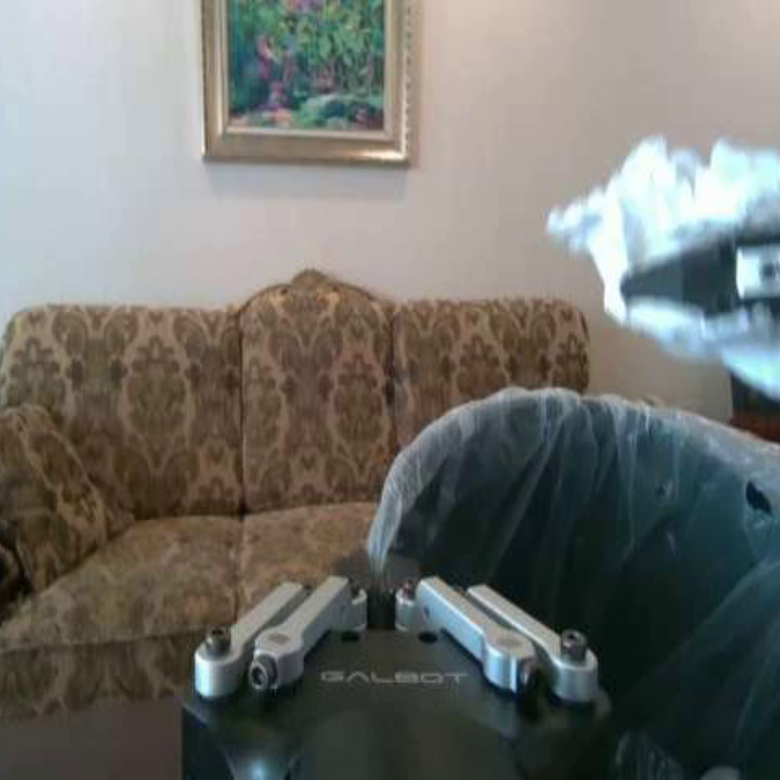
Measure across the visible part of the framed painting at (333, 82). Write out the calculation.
Actual size ≈ 78.0 cm
Opposite edges: (205, 82), (410, 82)
Apparent size = 410 − 205 = 205 px
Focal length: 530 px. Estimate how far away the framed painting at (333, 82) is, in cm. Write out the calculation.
Distance = focal length × actual size ÷ apparent size = 530 × 78.0 ÷ 205 = 201.7 cm
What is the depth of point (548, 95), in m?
2.20
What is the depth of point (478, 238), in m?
2.18
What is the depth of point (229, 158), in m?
1.99
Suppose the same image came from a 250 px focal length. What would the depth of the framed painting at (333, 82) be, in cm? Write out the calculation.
Distance = focal length × actual size ÷ apparent size = 250 × 78.0 ÷ 205 = 95.1 cm
